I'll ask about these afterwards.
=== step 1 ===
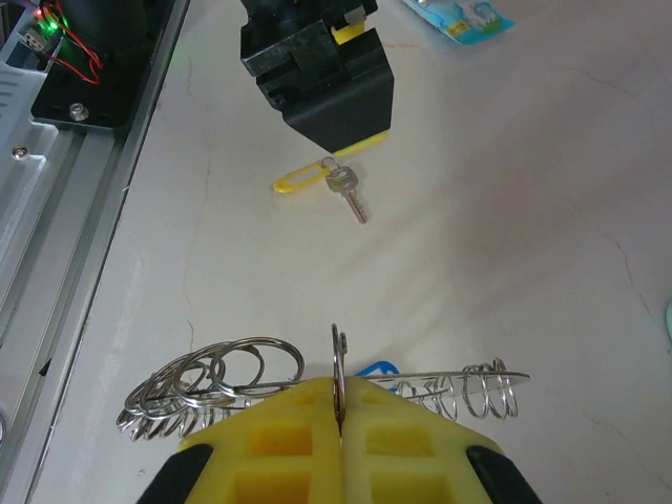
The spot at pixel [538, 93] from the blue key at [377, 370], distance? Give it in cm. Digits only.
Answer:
34.0
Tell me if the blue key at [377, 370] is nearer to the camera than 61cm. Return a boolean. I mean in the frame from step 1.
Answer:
true
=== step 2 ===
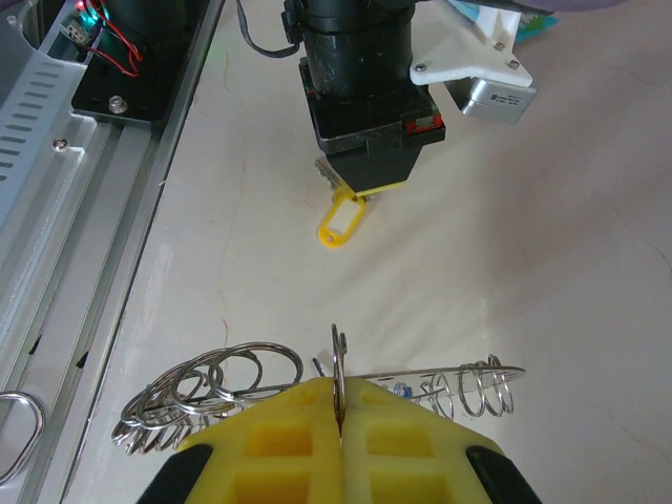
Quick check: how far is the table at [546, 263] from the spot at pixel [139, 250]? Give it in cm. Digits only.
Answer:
30.2
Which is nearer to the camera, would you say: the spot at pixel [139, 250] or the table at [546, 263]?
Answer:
spot at pixel [139, 250]
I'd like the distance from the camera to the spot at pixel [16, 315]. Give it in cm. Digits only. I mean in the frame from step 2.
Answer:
25.0
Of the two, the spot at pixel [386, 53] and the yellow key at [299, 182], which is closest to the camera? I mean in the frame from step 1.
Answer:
yellow key at [299, 182]
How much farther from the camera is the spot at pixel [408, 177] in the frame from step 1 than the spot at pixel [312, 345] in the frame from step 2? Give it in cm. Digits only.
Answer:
8.1
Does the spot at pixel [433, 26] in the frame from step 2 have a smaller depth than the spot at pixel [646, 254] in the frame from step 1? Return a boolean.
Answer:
true
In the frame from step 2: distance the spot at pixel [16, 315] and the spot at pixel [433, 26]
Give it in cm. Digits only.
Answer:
29.9
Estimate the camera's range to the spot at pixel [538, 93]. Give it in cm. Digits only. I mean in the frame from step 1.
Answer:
42.6
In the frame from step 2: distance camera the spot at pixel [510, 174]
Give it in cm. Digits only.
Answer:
35.3
